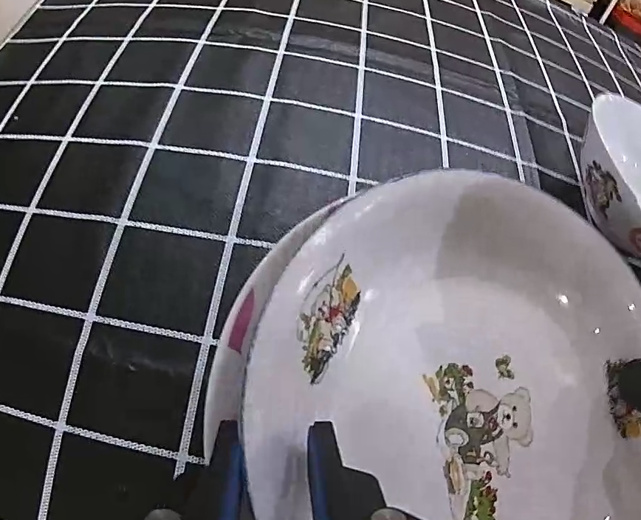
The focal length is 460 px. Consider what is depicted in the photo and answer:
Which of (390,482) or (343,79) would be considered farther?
(343,79)

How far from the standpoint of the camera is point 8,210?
18.2 cm

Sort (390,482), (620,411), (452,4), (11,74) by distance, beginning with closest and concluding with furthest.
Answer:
1. (390,482)
2. (620,411)
3. (11,74)
4. (452,4)

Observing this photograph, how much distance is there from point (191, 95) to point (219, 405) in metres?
0.179

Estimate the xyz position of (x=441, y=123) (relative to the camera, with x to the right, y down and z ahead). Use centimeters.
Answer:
(7.3, -8.2, 25.5)

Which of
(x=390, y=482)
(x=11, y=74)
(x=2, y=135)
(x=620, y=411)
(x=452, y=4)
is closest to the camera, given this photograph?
(x=390, y=482)

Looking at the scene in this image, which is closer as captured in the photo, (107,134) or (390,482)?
(390,482)

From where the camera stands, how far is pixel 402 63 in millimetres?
278

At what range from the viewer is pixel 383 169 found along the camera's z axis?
228 millimetres

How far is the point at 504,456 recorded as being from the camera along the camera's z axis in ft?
0.472

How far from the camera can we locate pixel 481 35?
12.65 inches

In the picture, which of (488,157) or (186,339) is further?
(488,157)

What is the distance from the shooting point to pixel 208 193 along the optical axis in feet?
0.667

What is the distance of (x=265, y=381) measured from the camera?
4.31 inches

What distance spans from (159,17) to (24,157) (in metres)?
0.141

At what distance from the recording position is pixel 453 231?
161 mm

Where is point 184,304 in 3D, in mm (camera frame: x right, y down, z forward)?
(-55, 18, 177)

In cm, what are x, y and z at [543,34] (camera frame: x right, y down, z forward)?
(21.6, -22.0, 35.6)

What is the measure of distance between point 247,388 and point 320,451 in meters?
0.023

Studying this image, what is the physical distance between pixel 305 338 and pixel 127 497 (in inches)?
3.58

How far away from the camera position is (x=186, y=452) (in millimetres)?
149

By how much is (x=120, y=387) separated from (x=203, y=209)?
86 mm
